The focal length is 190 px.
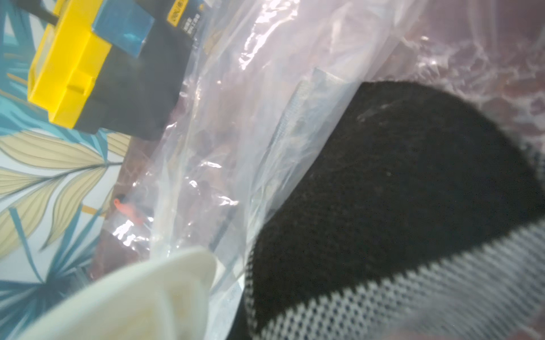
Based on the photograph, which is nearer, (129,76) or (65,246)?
(129,76)

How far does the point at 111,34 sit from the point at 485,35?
438 mm

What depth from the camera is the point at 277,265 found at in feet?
0.210

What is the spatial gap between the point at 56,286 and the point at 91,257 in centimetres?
8.1

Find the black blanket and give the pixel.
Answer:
(398, 176)

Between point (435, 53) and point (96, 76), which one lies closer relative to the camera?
point (435, 53)

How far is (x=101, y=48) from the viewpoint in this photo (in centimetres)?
27.6

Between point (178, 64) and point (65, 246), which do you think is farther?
point (65, 246)

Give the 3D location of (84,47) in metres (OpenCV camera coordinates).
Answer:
(-0.256, -0.157, 0.266)

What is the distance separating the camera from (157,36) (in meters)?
0.316

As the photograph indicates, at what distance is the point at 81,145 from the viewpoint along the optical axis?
46.3cm

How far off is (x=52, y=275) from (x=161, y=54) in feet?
1.870

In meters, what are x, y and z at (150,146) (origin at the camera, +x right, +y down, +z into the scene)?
(-0.260, -0.042, 0.425)

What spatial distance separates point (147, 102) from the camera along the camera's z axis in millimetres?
360

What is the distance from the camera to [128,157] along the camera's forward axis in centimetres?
47.2

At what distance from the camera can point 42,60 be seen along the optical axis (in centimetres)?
28.4

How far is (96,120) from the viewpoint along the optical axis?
0.318 meters

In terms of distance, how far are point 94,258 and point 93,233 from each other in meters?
0.079
